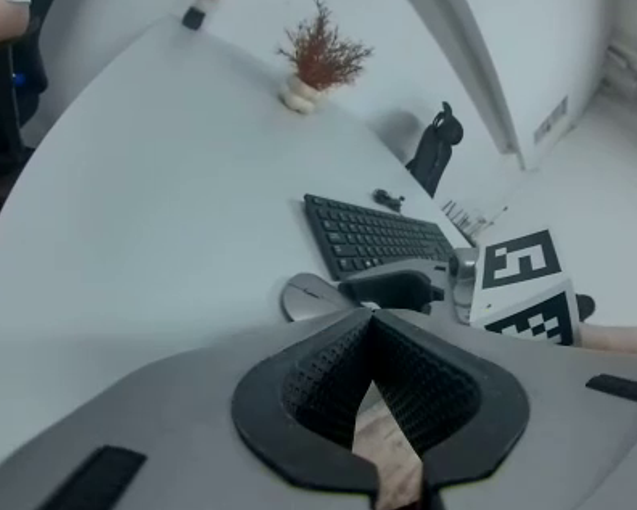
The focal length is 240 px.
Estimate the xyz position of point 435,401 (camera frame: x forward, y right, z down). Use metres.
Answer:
(0.070, 0.034, 0.049)

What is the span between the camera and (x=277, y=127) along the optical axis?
45.1 centimetres

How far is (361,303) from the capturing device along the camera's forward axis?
258 millimetres

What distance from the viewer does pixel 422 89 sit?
101.9cm

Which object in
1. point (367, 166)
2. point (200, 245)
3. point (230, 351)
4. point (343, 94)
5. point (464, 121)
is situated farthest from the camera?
point (464, 121)

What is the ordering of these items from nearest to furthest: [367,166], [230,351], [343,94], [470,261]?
[230,351]
[470,261]
[367,166]
[343,94]

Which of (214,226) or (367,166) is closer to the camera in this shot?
(214,226)

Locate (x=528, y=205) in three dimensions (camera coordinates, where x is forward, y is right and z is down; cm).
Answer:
(224.7, 253.0, -48.2)

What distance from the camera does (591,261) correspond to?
172.0 cm

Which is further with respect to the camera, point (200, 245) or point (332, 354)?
point (200, 245)

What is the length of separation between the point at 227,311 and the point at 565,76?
102.59 inches

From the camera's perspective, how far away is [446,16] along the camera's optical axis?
665mm

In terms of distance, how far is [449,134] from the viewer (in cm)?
105.3

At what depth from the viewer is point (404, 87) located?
3.231 ft

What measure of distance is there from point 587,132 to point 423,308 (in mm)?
3617

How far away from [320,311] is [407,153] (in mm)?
1531

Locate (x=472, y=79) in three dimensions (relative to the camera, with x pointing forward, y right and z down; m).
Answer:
(1.023, 0.914, -1.037)

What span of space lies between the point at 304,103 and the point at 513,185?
309.9 centimetres

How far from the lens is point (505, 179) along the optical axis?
2.311m

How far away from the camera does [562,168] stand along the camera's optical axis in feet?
6.149

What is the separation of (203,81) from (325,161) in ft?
0.980

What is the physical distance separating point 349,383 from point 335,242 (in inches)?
8.43

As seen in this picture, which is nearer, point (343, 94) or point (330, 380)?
point (330, 380)
